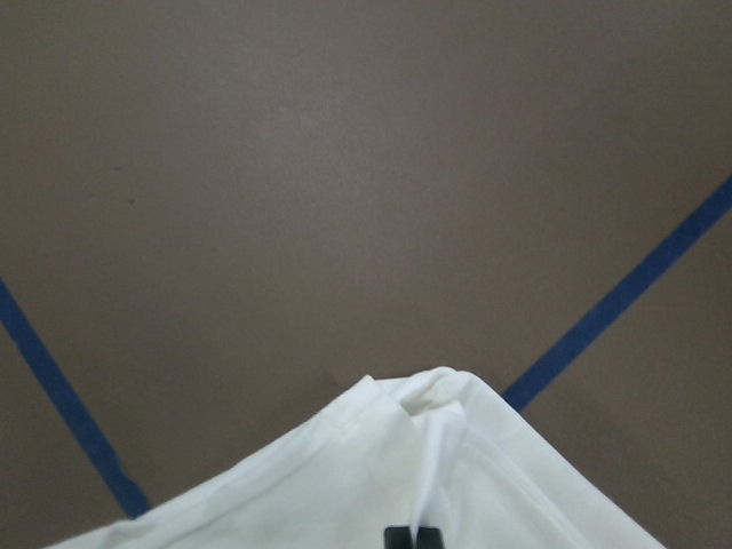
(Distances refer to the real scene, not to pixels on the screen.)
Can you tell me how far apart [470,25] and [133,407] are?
0.823ft

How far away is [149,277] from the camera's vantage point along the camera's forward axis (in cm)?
24.7

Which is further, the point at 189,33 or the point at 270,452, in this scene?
the point at 189,33

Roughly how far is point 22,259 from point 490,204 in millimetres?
225

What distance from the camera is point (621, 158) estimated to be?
9.82 inches

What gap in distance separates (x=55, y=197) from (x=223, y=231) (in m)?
0.09

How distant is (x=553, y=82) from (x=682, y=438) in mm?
174

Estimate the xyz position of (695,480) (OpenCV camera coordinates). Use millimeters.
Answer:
(126, 80, 202)

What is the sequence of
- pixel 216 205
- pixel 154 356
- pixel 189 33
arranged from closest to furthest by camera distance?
pixel 154 356, pixel 216 205, pixel 189 33

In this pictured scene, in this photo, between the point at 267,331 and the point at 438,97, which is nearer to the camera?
the point at 267,331

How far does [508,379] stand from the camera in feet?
0.72

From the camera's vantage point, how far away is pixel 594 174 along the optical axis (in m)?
0.25

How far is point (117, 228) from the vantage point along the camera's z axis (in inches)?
10.09

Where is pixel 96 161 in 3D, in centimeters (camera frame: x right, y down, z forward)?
(-13.8, -5.7, 26.9)

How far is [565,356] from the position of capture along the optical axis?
0.22 m

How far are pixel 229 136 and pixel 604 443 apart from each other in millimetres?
222

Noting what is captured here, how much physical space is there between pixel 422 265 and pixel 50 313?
0.17 m

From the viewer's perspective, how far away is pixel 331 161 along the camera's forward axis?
260 mm

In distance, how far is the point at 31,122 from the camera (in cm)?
28.0

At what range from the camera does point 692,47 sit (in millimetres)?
267

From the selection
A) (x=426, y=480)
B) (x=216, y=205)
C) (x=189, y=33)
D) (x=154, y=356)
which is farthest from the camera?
(x=189, y=33)

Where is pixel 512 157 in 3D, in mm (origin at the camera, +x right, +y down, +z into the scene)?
(70, -55, 254)

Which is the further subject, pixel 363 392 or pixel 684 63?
pixel 684 63
